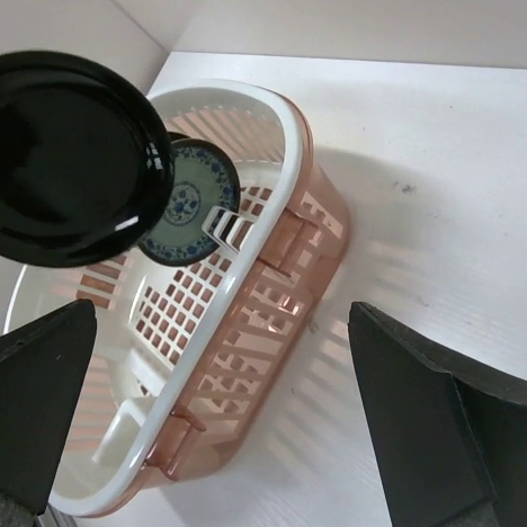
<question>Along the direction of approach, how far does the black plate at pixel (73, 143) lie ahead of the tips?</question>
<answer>Roughly 15.4 cm.</answer>
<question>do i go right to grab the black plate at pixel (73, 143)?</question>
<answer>No.</answer>
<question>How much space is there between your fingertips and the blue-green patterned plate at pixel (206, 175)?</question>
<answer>It measures 39.4 cm.</answer>
